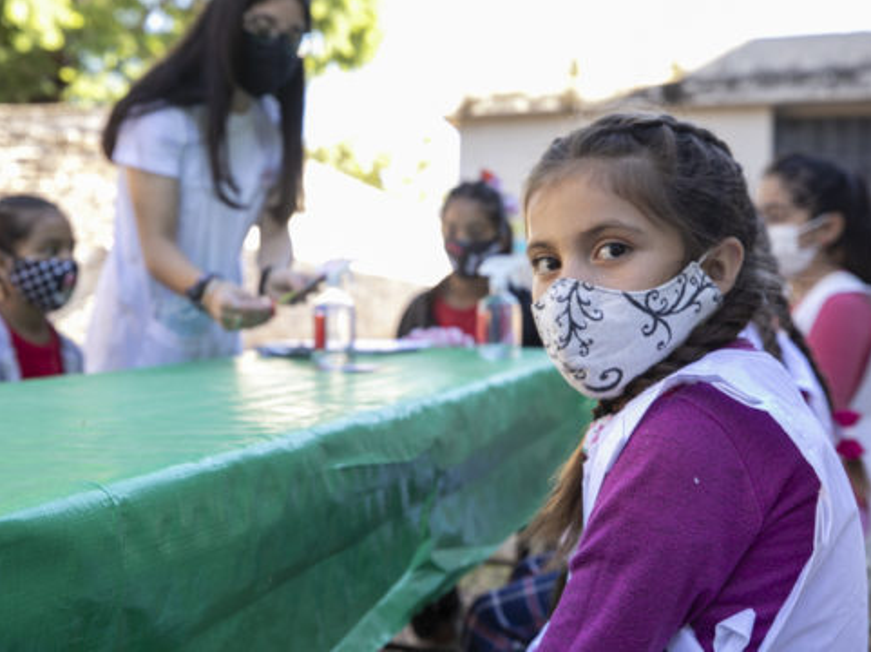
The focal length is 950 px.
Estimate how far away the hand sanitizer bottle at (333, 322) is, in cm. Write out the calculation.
Endpoints: (334, 260), (333, 369)
Actual size: about 24.5 cm
Size in pixels = sqrt((334 - 333)^2 + (369 - 260)^2) = 109 px
Distance = focal length * actual size / size in pixels = 950 * 24.5 / 109 = 213.5 cm
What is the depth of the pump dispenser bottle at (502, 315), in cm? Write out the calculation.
Endpoints: (494, 258), (494, 359)
Actual size: about 26.5 cm
Size in pixels = 359 - 258 = 101 px
Distance = focal length * actual size / size in pixels = 950 * 26.5 / 101 = 249.3 cm
